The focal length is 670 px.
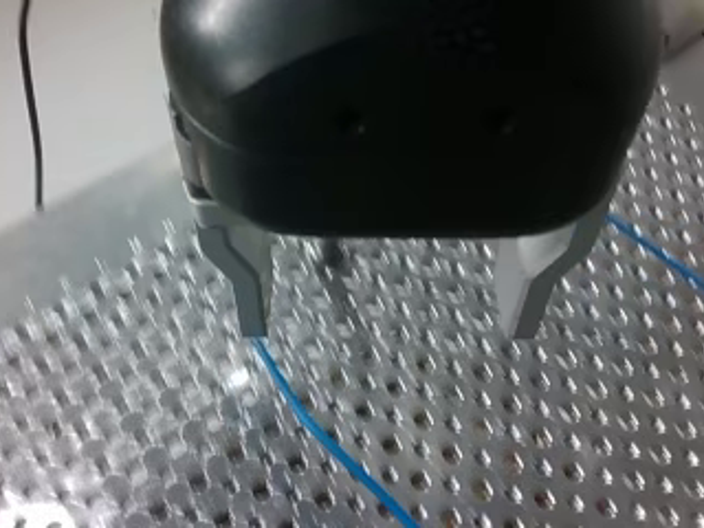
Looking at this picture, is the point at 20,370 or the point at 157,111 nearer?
the point at 20,370

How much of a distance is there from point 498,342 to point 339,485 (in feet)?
0.358

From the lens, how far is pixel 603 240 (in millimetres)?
380

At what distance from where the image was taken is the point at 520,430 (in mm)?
321

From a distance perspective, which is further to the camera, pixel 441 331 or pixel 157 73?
pixel 157 73

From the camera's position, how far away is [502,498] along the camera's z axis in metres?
0.303

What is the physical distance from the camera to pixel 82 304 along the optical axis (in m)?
0.337

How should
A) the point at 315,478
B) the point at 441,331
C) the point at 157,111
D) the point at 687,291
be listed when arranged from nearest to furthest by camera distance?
1. the point at 315,478
2. the point at 441,331
3. the point at 687,291
4. the point at 157,111

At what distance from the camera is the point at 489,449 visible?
1.031ft

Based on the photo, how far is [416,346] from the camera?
1.111 feet

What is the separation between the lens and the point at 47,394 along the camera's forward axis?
313mm

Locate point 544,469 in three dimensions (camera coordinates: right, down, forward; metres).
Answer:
(0.091, 0.097, 0.315)

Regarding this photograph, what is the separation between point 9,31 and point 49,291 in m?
0.208

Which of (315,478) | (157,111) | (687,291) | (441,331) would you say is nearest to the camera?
(315,478)

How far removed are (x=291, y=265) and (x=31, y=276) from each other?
13.4 cm

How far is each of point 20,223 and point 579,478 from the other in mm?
313

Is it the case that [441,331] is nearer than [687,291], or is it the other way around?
[441,331]

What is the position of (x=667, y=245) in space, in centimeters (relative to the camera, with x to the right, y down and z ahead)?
(17.8, -1.0, 38.2)

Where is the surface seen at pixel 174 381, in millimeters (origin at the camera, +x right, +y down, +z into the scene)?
(-86, 57, 321)

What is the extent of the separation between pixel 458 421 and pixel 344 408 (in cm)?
5.5

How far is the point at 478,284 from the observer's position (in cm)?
36.0

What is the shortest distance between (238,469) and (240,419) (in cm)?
2.4

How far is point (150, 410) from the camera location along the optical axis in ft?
1.025
